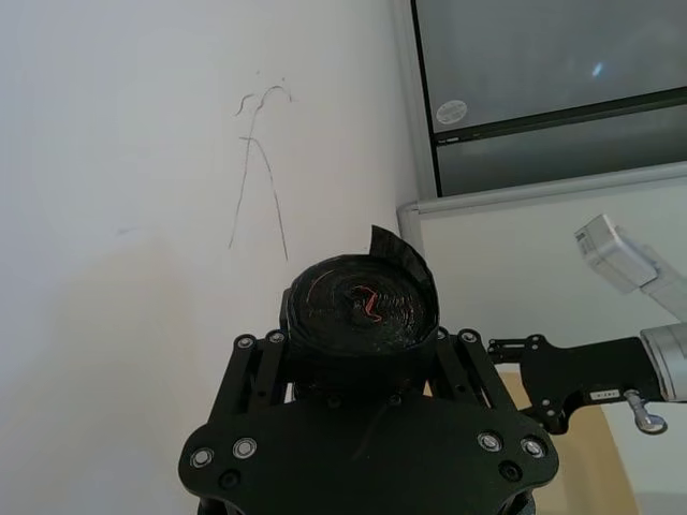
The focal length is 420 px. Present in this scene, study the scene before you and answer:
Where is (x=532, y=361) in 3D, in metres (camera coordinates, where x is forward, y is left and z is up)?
(0.349, -0.158, -0.085)

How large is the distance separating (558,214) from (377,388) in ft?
2.515

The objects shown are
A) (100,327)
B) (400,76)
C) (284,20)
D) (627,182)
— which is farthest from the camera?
(400,76)

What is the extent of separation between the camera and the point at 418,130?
3.765ft

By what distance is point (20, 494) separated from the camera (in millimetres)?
151

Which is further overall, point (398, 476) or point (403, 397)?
point (403, 397)

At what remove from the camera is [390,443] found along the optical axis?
0.354 feet

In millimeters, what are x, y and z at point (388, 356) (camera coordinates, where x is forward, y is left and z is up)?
(129, -14, -30)

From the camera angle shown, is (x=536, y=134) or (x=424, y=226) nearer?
(x=424, y=226)

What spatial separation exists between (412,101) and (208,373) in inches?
40.21

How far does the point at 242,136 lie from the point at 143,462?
0.205 m

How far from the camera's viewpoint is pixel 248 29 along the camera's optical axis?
30.0 centimetres

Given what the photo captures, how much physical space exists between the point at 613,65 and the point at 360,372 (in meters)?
1.317

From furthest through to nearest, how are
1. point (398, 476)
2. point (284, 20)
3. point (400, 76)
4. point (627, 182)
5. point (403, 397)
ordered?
1. point (400, 76)
2. point (627, 182)
3. point (284, 20)
4. point (403, 397)
5. point (398, 476)

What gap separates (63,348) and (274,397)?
0.092 m

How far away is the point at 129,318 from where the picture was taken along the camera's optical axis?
0.195m

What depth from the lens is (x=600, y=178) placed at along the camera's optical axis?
0.755 metres

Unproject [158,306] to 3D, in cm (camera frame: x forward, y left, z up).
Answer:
(21.3, 9.3, -2.4)

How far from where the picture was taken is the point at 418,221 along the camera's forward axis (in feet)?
2.675

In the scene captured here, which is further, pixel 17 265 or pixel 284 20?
pixel 284 20

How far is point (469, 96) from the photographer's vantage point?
1.184 meters

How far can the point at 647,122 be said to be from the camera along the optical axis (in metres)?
1.147

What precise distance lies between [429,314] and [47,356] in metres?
0.143
